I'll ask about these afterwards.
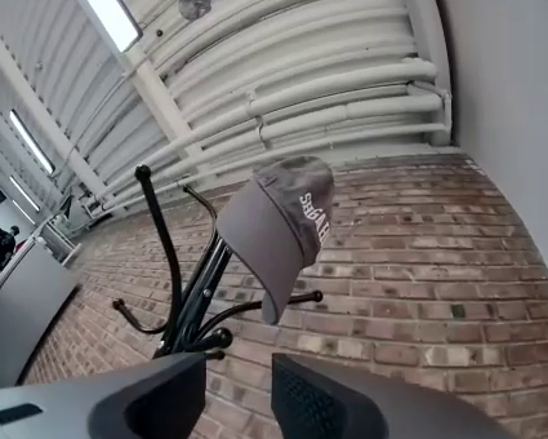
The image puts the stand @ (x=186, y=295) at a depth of 29.1 centimetres.
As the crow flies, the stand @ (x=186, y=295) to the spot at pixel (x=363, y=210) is 78.9 centimetres.
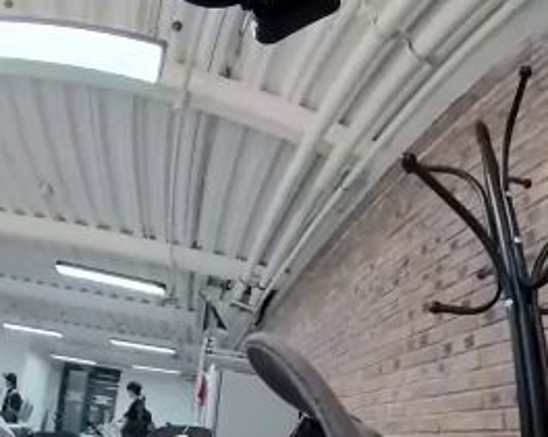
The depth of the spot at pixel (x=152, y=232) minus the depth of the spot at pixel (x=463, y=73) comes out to 215.8 centimetres.
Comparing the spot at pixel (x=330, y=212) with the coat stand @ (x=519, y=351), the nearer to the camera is the coat stand @ (x=519, y=351).
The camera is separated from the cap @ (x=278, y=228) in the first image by 20.1 centimetres.
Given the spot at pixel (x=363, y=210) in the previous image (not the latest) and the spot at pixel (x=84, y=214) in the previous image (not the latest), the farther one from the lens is the spot at pixel (x=84, y=214) in the previous image (not the latest).
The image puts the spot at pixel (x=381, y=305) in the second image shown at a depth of 130.9 centimetres.
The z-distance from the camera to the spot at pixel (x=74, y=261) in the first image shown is 179.4 centimetres.
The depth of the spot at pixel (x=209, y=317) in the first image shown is 62.0 centimetres.
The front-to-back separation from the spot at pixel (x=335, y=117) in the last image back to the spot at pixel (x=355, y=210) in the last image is 46.9 centimetres.
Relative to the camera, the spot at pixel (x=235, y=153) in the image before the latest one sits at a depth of 139.8 centimetres.
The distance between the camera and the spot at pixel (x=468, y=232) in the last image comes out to 93.7 centimetres.
